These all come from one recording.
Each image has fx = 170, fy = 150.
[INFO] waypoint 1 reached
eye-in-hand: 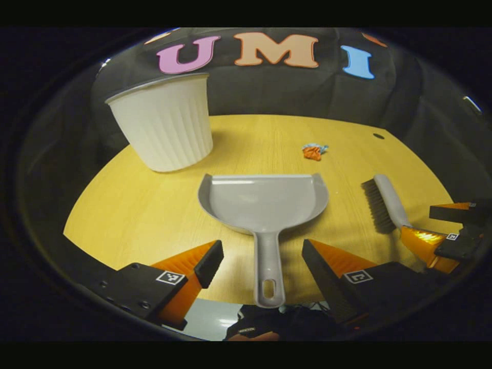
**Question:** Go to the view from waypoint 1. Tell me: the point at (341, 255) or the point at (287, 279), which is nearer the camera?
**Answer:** the point at (341, 255)

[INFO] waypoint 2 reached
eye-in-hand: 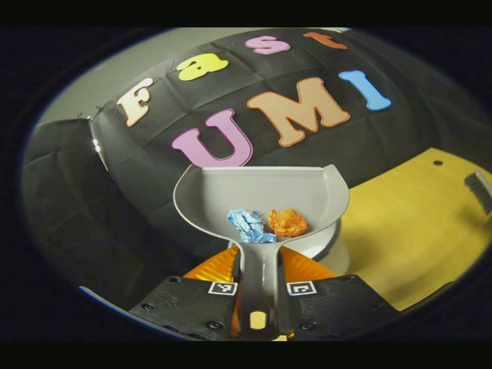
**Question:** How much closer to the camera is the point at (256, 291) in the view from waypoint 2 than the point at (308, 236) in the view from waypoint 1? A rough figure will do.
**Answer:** 11 cm

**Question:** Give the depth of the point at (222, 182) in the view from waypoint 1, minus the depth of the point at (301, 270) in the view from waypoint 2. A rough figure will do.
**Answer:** 19 cm

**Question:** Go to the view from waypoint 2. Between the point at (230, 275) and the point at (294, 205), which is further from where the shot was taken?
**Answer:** the point at (294, 205)

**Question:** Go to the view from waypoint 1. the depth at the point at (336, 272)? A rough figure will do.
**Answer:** 7 cm

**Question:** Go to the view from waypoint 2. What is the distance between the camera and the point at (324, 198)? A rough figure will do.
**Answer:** 17 cm

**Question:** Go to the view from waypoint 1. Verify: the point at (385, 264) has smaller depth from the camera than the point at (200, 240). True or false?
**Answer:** true

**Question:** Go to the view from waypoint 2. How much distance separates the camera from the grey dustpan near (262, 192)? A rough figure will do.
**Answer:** 19 cm

